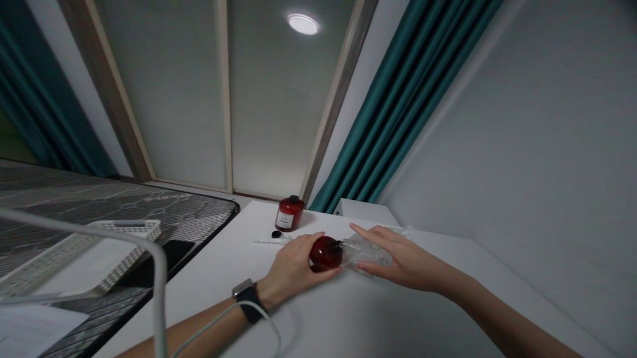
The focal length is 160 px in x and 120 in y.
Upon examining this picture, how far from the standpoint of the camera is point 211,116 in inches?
50.62

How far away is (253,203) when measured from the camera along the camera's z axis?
59.7 centimetres

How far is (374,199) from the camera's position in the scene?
4.609ft

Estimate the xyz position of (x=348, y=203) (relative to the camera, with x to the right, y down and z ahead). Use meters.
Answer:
(0.250, 0.242, 1.289)

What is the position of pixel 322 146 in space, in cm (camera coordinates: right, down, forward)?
(3.7, -36.7, 122.7)

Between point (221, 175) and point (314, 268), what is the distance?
1.73 metres

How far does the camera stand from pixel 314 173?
1398mm

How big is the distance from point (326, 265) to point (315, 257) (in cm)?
2.7

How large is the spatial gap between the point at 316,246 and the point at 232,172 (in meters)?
1.68

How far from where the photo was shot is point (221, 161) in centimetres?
153.9

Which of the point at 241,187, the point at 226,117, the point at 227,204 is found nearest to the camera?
the point at 227,204

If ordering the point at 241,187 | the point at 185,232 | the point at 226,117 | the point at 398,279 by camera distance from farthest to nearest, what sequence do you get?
the point at 241,187, the point at 226,117, the point at 185,232, the point at 398,279

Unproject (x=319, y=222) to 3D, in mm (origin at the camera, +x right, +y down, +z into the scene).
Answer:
(5, 196, 563)

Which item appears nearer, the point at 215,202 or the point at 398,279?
the point at 398,279

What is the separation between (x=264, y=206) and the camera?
590 mm

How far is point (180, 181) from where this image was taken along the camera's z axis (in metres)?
1.75

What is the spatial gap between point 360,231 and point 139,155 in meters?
2.40

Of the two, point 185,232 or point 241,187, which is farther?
point 241,187

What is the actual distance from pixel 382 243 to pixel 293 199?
263mm

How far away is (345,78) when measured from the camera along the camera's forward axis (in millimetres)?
957

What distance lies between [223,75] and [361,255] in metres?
1.57

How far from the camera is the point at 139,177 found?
5.787ft
